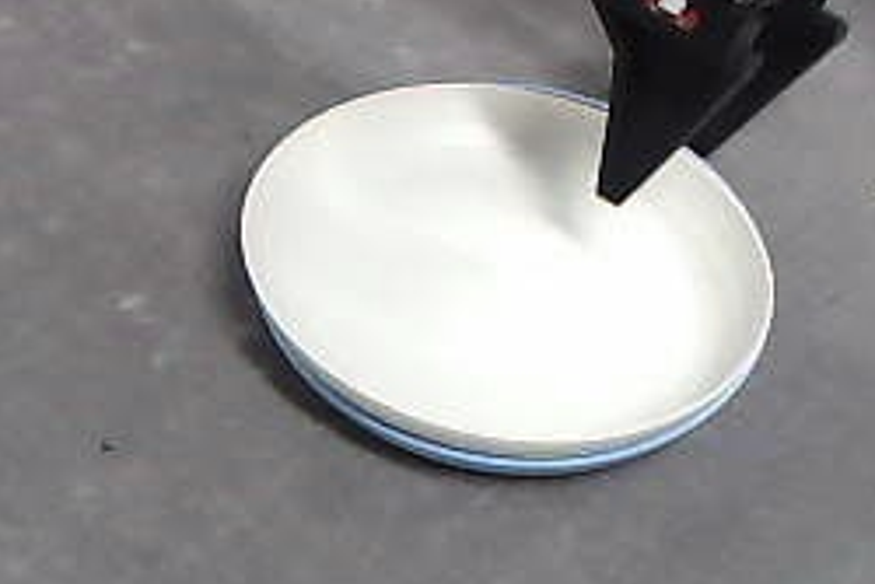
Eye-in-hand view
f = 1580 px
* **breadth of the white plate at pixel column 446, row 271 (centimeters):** 20
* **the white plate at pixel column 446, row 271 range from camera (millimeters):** 616
